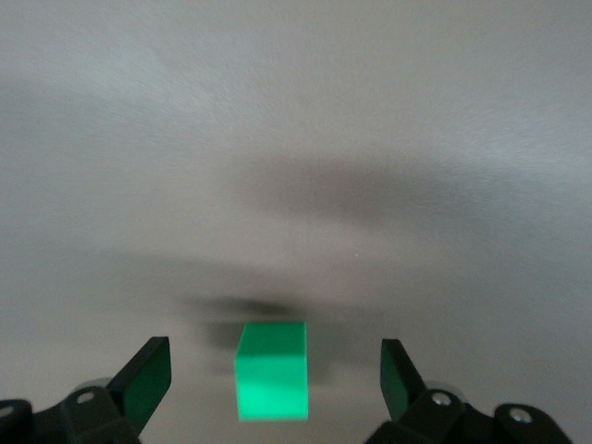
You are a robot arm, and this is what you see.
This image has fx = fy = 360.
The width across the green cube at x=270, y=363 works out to 3 centimeters.
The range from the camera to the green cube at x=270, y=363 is 15 centimeters.
